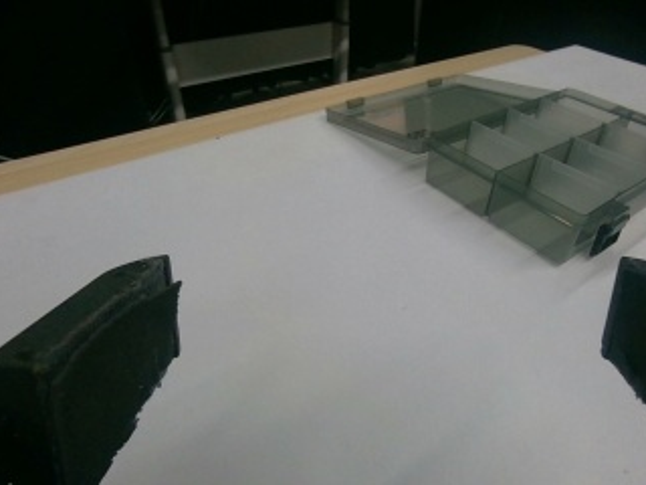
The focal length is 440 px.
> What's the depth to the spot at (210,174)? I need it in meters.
About 0.363 m
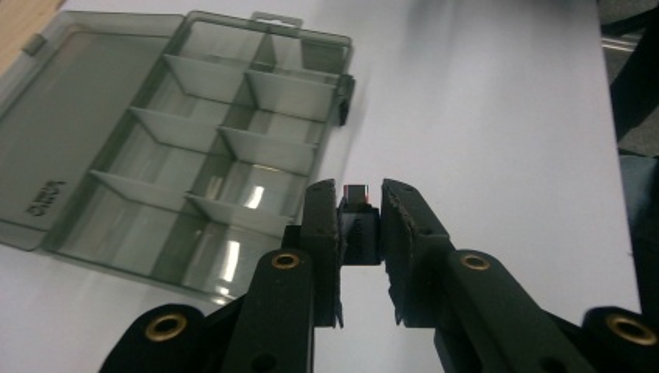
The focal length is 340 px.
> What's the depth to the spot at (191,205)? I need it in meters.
About 0.202 m
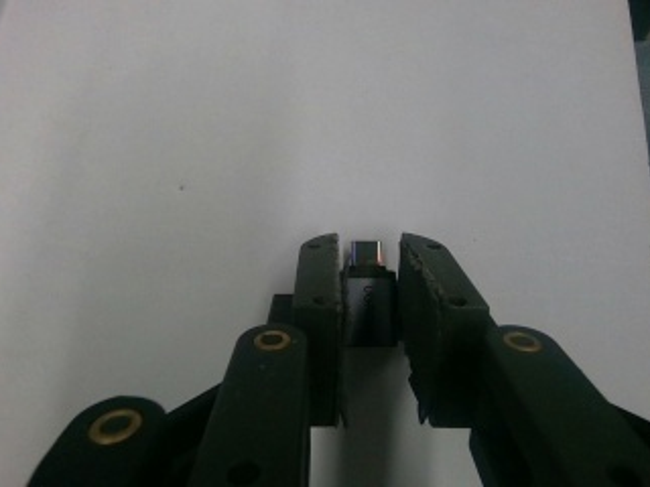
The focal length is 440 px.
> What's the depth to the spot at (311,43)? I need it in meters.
About 0.136 m
